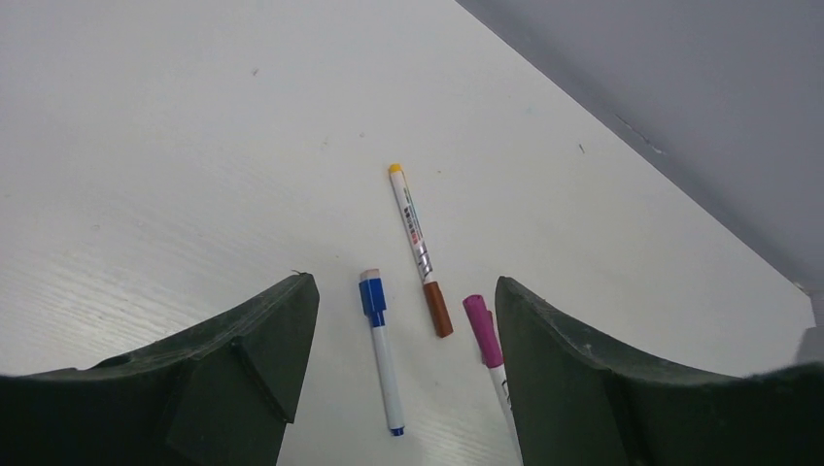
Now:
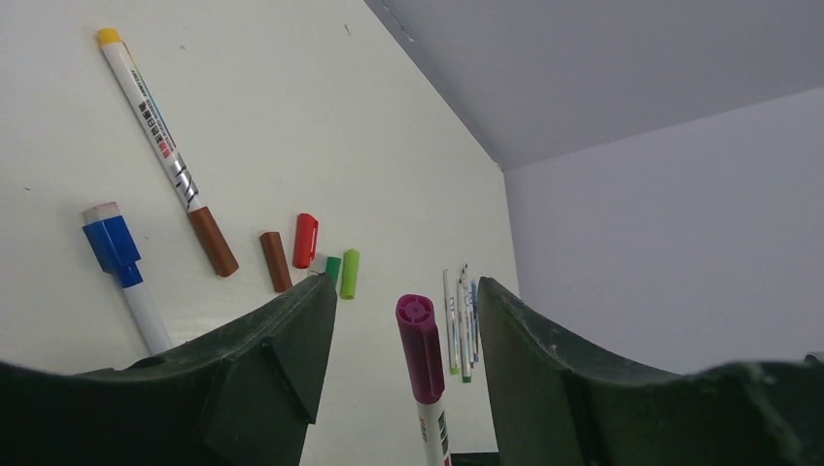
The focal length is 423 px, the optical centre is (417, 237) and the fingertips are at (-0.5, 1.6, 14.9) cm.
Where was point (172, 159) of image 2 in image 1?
[418, 245]
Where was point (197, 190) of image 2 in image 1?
[432, 268]
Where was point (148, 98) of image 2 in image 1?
[410, 204]
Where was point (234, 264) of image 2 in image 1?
[450, 328]
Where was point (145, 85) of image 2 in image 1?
[410, 197]
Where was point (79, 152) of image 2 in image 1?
[366, 237]
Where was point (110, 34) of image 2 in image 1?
[396, 167]
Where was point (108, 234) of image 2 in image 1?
[370, 289]
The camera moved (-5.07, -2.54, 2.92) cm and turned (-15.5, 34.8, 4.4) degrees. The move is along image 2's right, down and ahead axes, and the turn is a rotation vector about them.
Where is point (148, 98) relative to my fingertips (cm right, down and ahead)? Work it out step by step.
In image 1: (410, 204)
Lens distortion: too large to triangulate
Depth ≈ 22.0 cm
Right of the camera ≈ -14.2 cm
Down from the camera ≈ -7.4 cm
From the fingertips = (right, down, depth) - fingertips = (-14.2, -7.4, 22.0) - (-0.5, 1.6, 14.9) = (-13.7, -9.0, 7.1) cm
Would the fingertips close on that exact spot? no
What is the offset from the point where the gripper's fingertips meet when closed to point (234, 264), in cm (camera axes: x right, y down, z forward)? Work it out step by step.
In image 1: (450, 328)
Lens distortion: small
With the camera's turn undone = (450, 328) rotated by (15.5, -34.8, -4.4) degrees = (174, 221)
Parallax in x = 174 - 234 = -60 px
Pixels from centre = 174 - 417 = -243 px
Depth = (focal length × move right - pixels from centre × move ahead) / parallax = (423 × (-5.07) - (-243) × 2.92) / (-60) = (-2144.61 - (-709.56)) / (-60) = -1435.05 / (-60) = 23.9 cm
Right of the camera = (x - centre x) × depth / focal length = (234 - 417) × 23.9 / 423 = -10.3 cm
Down from the camera = (y - centre y) × depth / focal length = (264 - 237) × 23.9 / 423 = 1.5 cm
From the fingertips = (right, down, depth) - fingertips = (-10.3, 1.5, 23.9) - (-0.5, 1.6, 14.9) = (-9.8, -0.1, 9.0) cm
Would the fingertips close on that exact spot? no
